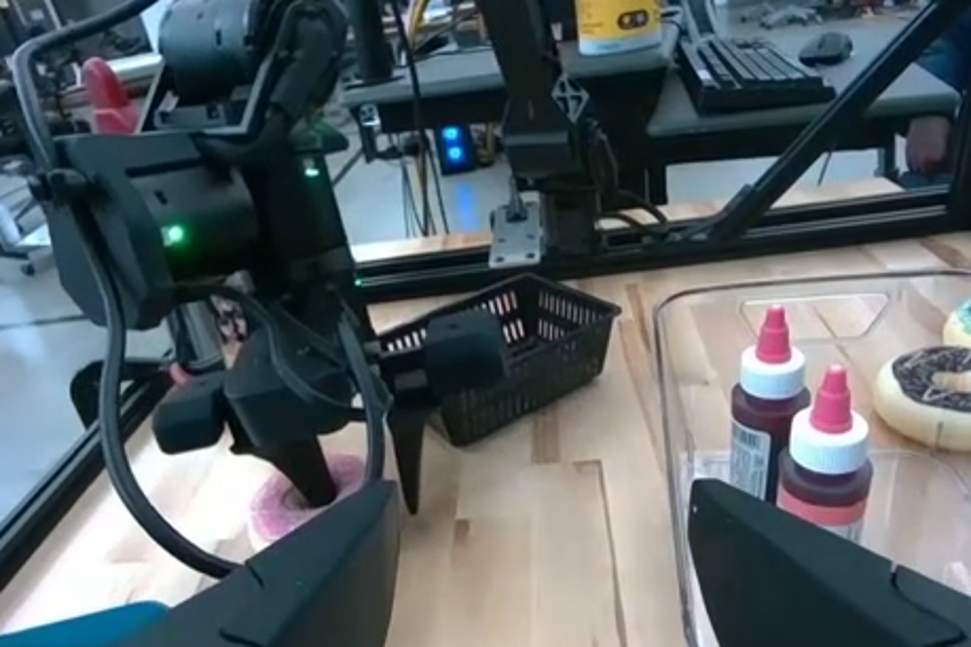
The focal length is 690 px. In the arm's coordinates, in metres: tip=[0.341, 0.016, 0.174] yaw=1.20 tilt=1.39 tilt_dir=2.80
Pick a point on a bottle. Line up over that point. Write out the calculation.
Bottle: pixel (826, 459)
Going straight down, the gripper lands: below the image
Error right in the image ≈ 0.103 m
Error up in the image ≈ 0.122 m
Image right, in the arm's axes = (cos(yaw), sin(yaw)) = (cos(1.20), sin(1.20)) = (0.362, 0.932)
Image up, in the arm's axes = (-sin(yaw), cos(yaw)) = (-0.932, 0.362)
Move = error right · image right + error up · image up = 0.103 · (0.362, 0.932) + 0.122 · (-0.932, 0.362) = (-0.076, 0.140) m
Target = tip + move = (0.341, 0.016) + (-0.076, 0.140) = (0.265, 0.156) m
Distance to move = √((-0.076)² + 0.140²) = 0.159 m
Lined up before the move (within 0.02 m)? 0.159 ≥ 0.02, so no
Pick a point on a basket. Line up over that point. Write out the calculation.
Basket: pixel (529, 307)
Going straight down, the gripper lands: below the image
Error right in the image ≈ -0.003 m
Error up in the image ≈ 0.418 m
Image right, in the arm's axes = (cos(yaw), sin(yaw)) = (cos(1.20), sin(1.20)) = (0.362, 0.932)
Image up, in the arm's axes = (-sin(yaw), cos(yaw)) = (-0.932, 0.362)
Move = error right · image right + error up · image up = -0.003 · (0.362, 0.932) + 0.418 · (-0.932, 0.362) = (-0.391, 0.149) m
Target = tip + move = (0.341, 0.016) + (-0.391, 0.149) = (-0.050, 0.165) m
Distance to move = √((-0.391)² + 0.149²) = 0.418 m
Lined up before the move (within 0.02 m)? 0.418 ≥ 0.02, so no
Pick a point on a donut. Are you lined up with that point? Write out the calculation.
Donut: pixel (957, 396)
Going straight down, the gripper lands: below the image
Error right in the image ≈ 0.227 m
Error up in the image ≈ 0.238 m
Image right, in the arm's axes = (cos(yaw), sin(yaw)) = (cos(1.20), sin(1.20)) = (0.362, 0.932)
Image up, in the arm's axes = (-sin(yaw), cos(yaw)) = (-0.932, 0.362)
Move = error right · image right + error up · image up = 0.227 · (0.362, 0.932) + 0.238 · (-0.932, 0.362) = (-0.140, 0.298) m
Target = tip + move = (0.341, 0.016) + (-0.140, 0.298) = (0.201, 0.314) m
Distance to move = √((-0.140)² + 0.298²) = 0.329 m
Lined up (within 0.02 m)? 0.329 ≥ 0.02, so no
